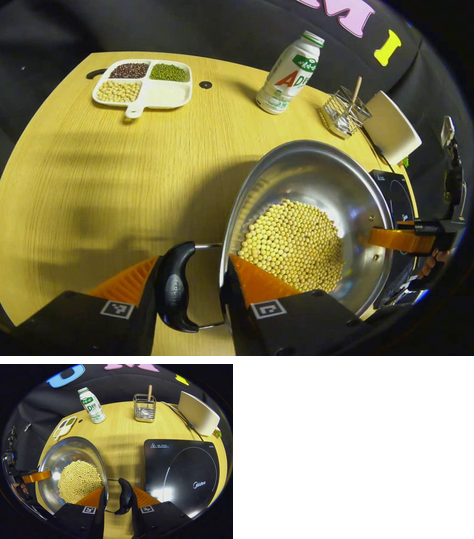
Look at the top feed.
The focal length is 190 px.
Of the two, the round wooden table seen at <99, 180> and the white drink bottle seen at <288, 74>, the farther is the white drink bottle.
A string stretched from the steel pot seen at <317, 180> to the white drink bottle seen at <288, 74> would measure 19.6 cm.
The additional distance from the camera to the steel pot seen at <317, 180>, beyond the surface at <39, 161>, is 12.2 cm.
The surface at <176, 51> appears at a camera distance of 39.4 cm.
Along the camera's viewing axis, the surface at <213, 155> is 24.6 cm out.
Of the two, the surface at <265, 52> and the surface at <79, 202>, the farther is the surface at <265, 52>.
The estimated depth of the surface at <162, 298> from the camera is 8.6 cm.
